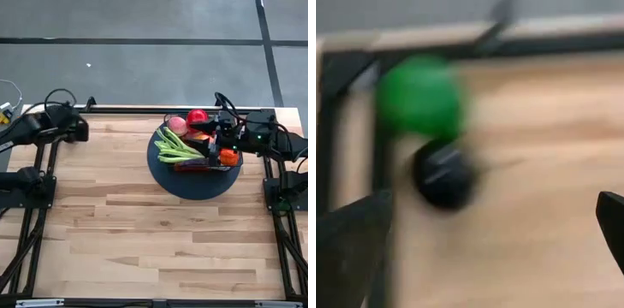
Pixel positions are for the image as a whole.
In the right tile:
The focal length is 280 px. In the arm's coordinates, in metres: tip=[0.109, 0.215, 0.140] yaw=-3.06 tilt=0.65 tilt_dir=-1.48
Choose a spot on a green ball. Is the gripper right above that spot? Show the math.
Green ball: pixel (419, 94)
Where the gripper would land: (489, 226)
Gap right in the image ≈ -0.065 m
Gap up in the image ≈ 0.123 m
Image right, in the arm's axes = (cos(yaw), sin(yaw)) = (cos(-3.06), sin(-3.06)) = (-0.997, -0.082)
Image up, in the arm's axes = (-sin(yaw), cos(yaw)) = (0.082, -0.997)
Move = gap right × image right + gap up × image up = -0.065 × (-0.997, -0.082) + 0.123 × (0.082, -0.997) = (0.075, -0.117) m
Target = tip + move = (0.109, 0.215) + (0.075, -0.117) = (0.184, 0.098) m
Length of the move = √(0.075² + (-0.117)²) = 0.139 m
Lined up (within 0.02 m)? 0.139 ≥ 0.02, so no
